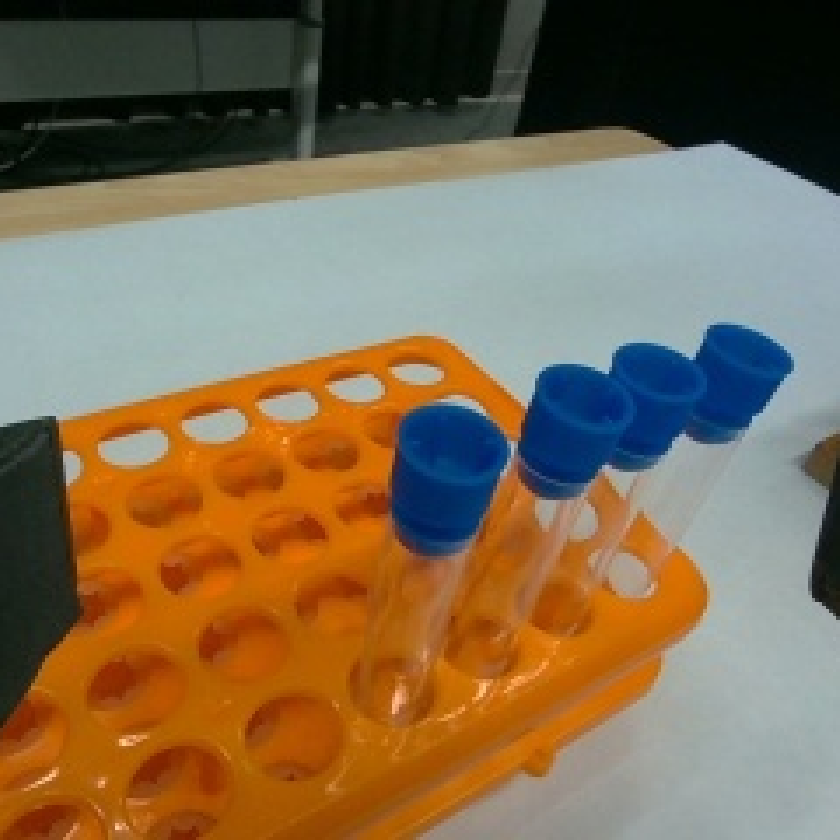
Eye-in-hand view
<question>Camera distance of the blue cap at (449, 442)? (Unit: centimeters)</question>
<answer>11.1 cm</answer>
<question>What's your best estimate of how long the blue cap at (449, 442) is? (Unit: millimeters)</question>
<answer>21 mm</answer>
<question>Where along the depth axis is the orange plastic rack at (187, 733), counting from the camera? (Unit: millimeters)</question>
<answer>141 mm</answer>
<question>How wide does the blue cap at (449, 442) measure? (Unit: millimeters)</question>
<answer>14 mm</answer>
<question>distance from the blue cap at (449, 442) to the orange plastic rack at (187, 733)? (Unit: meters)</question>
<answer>0.078 m</answer>
